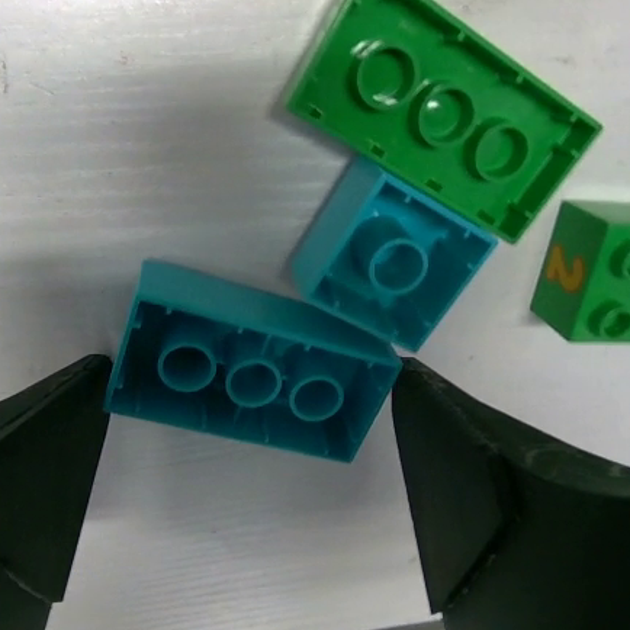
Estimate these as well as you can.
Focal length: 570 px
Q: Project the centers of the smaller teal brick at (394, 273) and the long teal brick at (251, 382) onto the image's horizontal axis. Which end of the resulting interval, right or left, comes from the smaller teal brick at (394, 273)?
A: Right.
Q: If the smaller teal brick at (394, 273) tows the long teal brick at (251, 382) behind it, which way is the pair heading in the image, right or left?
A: Right.
